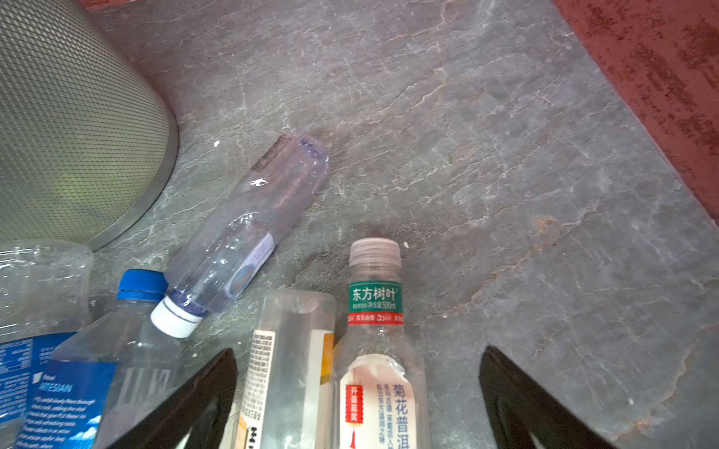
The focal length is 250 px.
how far left-right is the blue-labelled bottle @ (215, 265) relative to the hand
Use mm. A rough figure will do. -> left by 102 millimetres
Determine the axial distance between the fingertips and the white cap @ (373, 250). Use mm. A rough figure will do. -> approximately 99 millimetres
Robot, how far forward along the approach axis is the blue-labelled bottle @ (215, 265) from your fingertips? Use mm. A rough figure will do. -> approximately 94 millimetres
I need the distance between the fingertips and the green-collared bottle @ (380, 418). Use mm. A rough figure will do. -> approximately 72 millimetres
In order to align with the white cap @ (373, 250), should the arm translate left or right? -> right
